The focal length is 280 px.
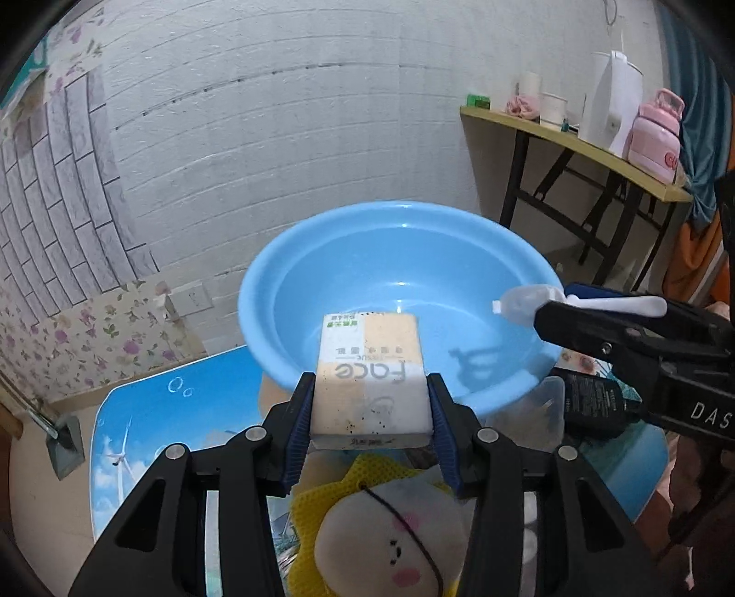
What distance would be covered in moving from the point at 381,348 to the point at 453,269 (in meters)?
0.215

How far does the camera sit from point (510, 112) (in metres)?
0.559

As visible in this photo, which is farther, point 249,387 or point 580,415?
point 249,387

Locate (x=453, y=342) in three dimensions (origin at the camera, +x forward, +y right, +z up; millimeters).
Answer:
(264, 83, -34)

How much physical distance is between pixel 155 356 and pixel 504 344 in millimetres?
989

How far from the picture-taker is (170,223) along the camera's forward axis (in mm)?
532

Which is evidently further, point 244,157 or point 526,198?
point 526,198

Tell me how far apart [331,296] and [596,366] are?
305 mm

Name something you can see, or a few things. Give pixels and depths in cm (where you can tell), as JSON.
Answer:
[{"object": "blue basin", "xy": [400, 248], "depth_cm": 30.8}, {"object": "side table", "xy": [574, 143], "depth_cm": 36.0}, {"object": "plush face toy", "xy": [391, 542], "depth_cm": 9.1}, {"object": "black bottle", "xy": [593, 400], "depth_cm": 18.0}, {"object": "clear plastic box", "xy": [538, 413]}, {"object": "hook", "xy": [528, 303], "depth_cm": 12.0}]

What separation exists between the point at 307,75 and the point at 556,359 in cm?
65.8

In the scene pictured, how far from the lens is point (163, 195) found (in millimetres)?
481

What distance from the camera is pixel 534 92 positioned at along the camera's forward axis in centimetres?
53.2

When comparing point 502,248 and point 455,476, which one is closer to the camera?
point 455,476

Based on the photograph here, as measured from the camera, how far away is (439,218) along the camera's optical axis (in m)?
0.291

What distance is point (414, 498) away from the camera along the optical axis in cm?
11.4

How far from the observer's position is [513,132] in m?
0.704

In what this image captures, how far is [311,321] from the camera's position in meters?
0.267

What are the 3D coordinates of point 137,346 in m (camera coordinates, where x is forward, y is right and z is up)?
(0.685, -0.754, -0.130)
